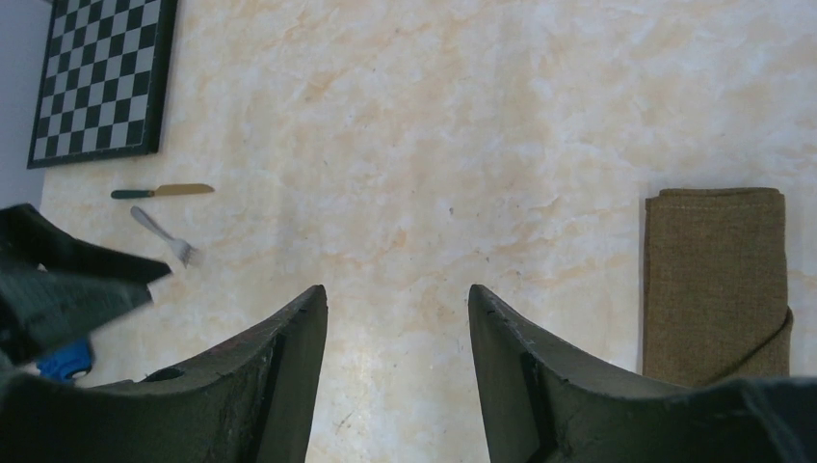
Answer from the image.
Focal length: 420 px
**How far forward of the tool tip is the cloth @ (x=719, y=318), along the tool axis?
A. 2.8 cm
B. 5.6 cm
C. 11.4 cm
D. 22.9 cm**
B

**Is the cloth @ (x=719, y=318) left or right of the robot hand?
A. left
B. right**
B

